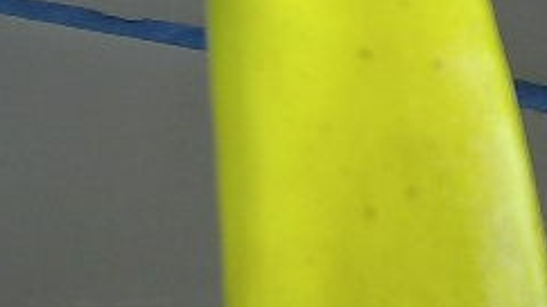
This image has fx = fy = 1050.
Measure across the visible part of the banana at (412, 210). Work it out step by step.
Physical size ≈ 4.0 cm
Endpoints: (223, 225), (536, 201)
Size in the image = √((536 − 223)² + (225 − 201)²) = 314 px
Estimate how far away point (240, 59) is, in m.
0.136
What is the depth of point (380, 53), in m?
0.130
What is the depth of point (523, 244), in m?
0.127
